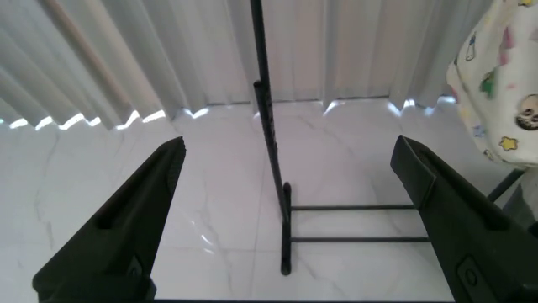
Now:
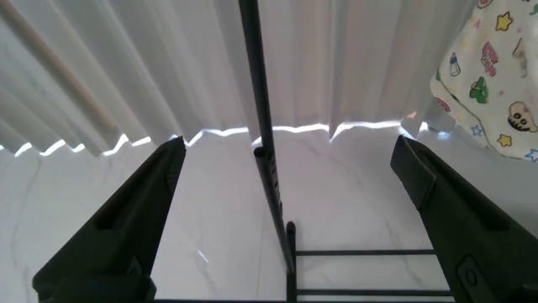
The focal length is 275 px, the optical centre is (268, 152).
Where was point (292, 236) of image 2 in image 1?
[288, 195]
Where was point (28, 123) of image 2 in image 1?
[48, 98]
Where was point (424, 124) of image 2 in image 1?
[411, 100]
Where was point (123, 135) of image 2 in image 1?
[135, 112]
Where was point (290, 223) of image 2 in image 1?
[286, 184]
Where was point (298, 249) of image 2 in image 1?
[293, 205]
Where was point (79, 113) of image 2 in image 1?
[96, 87]
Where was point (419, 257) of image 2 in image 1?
[399, 211]
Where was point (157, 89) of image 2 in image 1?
[168, 65]
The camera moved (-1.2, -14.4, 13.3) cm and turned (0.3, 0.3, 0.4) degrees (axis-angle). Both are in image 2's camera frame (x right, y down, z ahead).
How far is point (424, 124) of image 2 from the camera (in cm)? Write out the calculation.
In image 1: (411, 100)
Lens distortion: small
With the camera's turn undone = (411, 100) rotated by (-0.3, -0.3, -0.4) degrees = (409, 101)
Disparity in y = 101 − 124 = -23 px
Pixels from centre = 101 − 152 = -51 px
Depth = (focal length × move down − pixels from centre × move ahead) ÷ disparity = (275 × (-14.4) − (-51) × 13.3) ÷ (-23) = (-3960 − (-678.3)) ÷ (-23) = -3281.7 ÷ (-23) = 142.7 cm
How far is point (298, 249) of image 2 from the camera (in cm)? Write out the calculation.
In image 1: (293, 205)
Lens distortion: small
With the camera's turn undone = (293, 205) rotated by (-0.3, -0.3, -0.4) degrees = (292, 206)
Disparity in y = 206 − 249 = -43 px
Pixels from centre = 206 − 152 = 54 px
Depth = (focal length × move down − pixels from centre × move ahead) ÷ disparity = (275 × (-14.4) − 54 × 13.3) ÷ (-43) = (-3960 − 718.2) ÷ (-43) = -4678.2 ÷ (-43) = 108.8 cm
